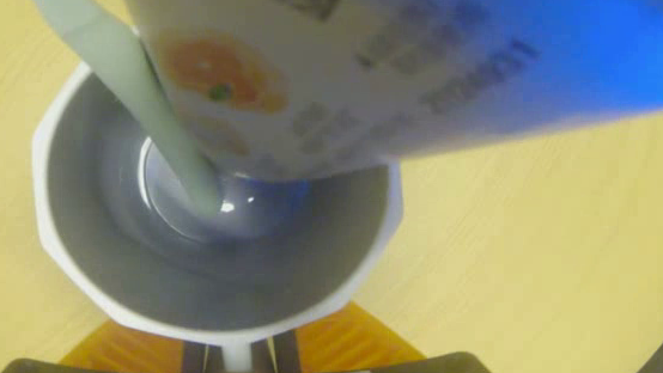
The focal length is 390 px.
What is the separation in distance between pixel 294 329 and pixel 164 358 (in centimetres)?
3.7

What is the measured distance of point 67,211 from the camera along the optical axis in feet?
0.31

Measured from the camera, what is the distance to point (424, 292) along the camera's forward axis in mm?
247

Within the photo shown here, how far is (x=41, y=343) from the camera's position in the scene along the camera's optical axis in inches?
6.91

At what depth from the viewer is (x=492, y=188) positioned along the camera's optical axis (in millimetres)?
258

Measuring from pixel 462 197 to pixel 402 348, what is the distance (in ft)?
0.56

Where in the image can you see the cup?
(214,252)

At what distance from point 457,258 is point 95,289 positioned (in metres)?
0.23

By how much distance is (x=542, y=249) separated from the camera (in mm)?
284

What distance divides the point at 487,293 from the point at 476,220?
0.07m

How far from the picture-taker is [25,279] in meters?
0.17

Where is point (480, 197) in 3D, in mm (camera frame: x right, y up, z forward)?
(105, -12, 255)

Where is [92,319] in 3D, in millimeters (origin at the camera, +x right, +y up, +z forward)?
(-134, -100, 187)

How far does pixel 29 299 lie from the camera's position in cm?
17.1

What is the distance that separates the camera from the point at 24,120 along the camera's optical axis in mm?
163
